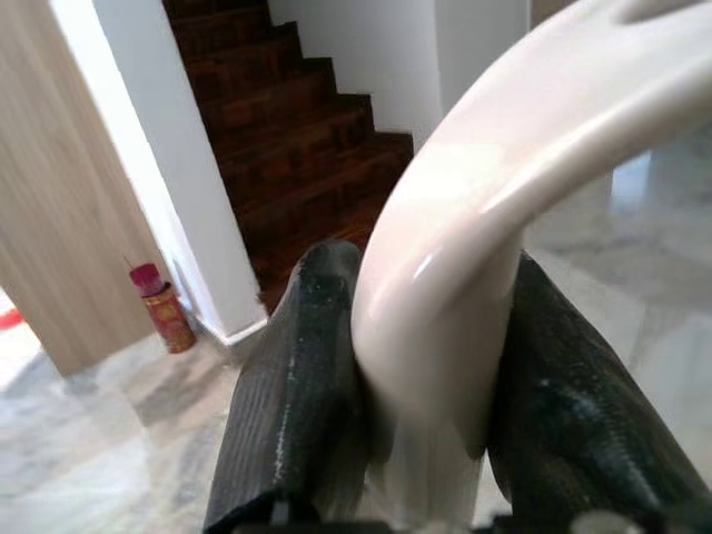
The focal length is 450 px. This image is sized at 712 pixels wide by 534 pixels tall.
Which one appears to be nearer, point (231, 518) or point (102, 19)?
point (231, 518)

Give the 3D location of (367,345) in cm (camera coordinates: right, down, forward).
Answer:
(0.1, 1.1, 6.1)

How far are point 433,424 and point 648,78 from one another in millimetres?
59

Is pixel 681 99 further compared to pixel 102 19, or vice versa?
pixel 102 19

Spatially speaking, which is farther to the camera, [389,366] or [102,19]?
[102,19]

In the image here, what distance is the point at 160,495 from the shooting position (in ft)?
3.306

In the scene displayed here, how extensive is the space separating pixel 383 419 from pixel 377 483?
0.68 inches

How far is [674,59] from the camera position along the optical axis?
2.49 inches

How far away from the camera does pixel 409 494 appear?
0.236 ft

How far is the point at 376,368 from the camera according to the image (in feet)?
0.201

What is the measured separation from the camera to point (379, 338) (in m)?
0.060

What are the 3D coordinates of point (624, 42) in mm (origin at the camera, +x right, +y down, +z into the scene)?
(40, -33, 68)

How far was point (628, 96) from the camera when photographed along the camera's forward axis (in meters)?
0.066

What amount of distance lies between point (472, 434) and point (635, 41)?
0.064m

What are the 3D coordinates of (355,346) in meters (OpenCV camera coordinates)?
(0.000, 0.012, 0.063)

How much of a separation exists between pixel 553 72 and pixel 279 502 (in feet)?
0.282

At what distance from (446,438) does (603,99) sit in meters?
0.056

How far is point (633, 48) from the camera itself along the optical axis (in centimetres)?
6.7

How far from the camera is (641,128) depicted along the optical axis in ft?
0.222

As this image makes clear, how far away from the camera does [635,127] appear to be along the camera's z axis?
6.8 cm
